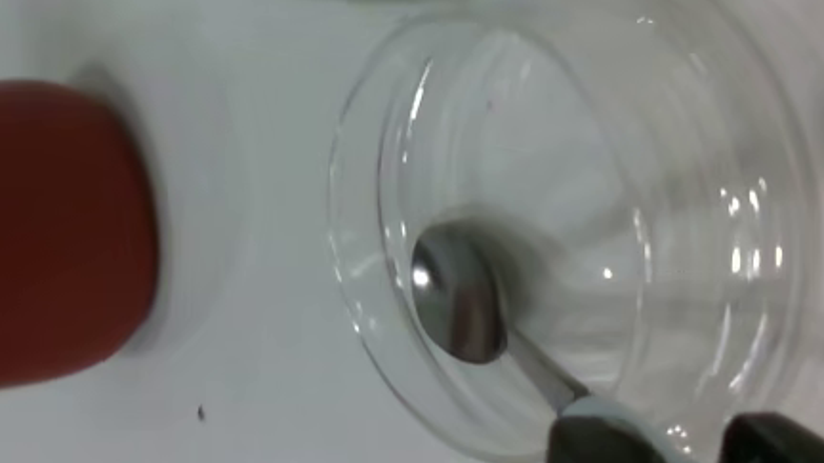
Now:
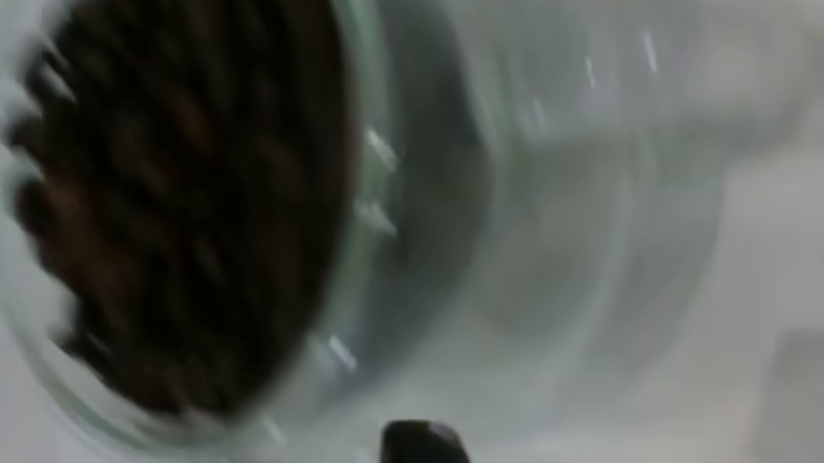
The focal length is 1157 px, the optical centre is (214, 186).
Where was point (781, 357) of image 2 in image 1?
out of view
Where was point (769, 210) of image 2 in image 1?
out of view
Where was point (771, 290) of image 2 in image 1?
out of view
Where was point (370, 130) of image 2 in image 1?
out of view
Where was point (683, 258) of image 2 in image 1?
out of view
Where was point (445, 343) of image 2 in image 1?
out of view
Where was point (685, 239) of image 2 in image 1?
out of view
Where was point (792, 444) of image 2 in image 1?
out of view
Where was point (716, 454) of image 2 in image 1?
out of view
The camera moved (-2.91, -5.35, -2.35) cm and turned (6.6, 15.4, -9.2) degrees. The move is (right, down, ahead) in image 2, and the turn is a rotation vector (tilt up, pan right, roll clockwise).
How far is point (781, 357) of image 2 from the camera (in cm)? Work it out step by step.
Same point in image 1: out of view, so can't triangulate
Depth ≈ 18.4 cm
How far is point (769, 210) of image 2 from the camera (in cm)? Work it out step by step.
Same point in image 1: out of view, so can't triangulate
Depth ≈ 18.6 cm
